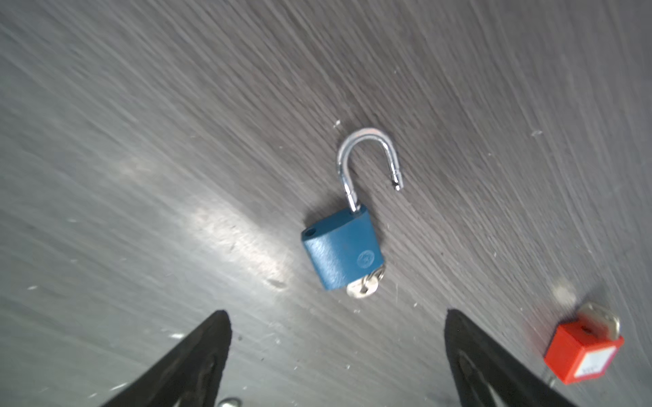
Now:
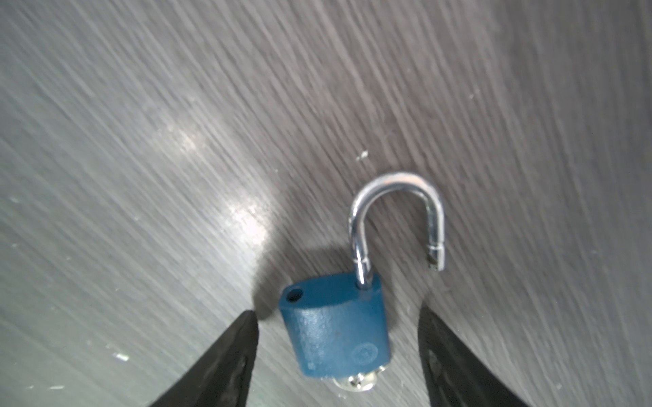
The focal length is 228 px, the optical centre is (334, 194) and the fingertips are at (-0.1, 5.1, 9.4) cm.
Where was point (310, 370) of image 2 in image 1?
[330, 285]
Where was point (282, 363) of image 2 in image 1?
[308, 297]
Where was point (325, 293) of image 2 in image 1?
[330, 224]
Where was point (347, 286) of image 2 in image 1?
[344, 215]
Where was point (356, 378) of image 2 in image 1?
[364, 285]
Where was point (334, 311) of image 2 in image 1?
[338, 231]
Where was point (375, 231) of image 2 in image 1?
[355, 174]
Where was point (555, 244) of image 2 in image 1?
[466, 154]
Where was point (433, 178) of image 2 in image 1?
[384, 129]
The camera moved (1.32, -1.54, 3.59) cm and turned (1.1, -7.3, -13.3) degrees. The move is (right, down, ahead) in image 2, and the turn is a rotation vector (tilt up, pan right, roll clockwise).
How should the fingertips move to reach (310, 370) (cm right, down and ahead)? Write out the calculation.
Match in image 1: (330, 285)
Lens distortion: small
Corrected for the turn = (330, 285) rotated by (-1.1, 7.3, 13.3) degrees = (337, 290)
Disparity in y = 290 - 370 = -80 px
Pixels from centre = 290 - 194 = 96 px
Depth = (focal length * move down - pixels from centre * move ahead) / disparity = (228 * (-1.54) - 96 * 3.59) / (-80) = (-351.12 - 344.64) / (-80) = -695.76 / (-80) = 8.7 cm
Right of the camera ≈ -0.9 cm
Down from the camera ≈ 6.3 cm
From the fingertips = (right, down, depth) - fingertips = (-0.9, 6.3, 8.7) - (-0.1, 5.1, 9.4) = (-0.8, 1.2, -0.7) cm
Between the fingers? yes
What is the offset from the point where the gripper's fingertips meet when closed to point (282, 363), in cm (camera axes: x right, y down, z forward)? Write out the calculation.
Match in image 1: (308, 297)
Lens distortion: small
Corrected for the turn = (308, 297) rotated by (-1.1, 7.3, 13.3) degrees = (313, 296)
Disparity in y = 296 - 363 = -67 px
Pixels from centre = 296 - 194 = 102 px
Depth = (focal length * move down - pixels from centre * move ahead) / disparity = (228 * (-1.54) - 102 * 3.59) / (-67) = (-351.12 - 366.18) / (-67) = -717.3 / (-67) = 10.7 cm
Right of the camera ≈ -2.5 cm
Down from the camera ≈ 7.4 cm
From the fingertips = (right, down, depth) - fingertips = (-2.5, 7.4, 10.7) - (-0.1, 5.1, 9.4) = (-2.4, 2.3, 1.3) cm
Between the fingers? no
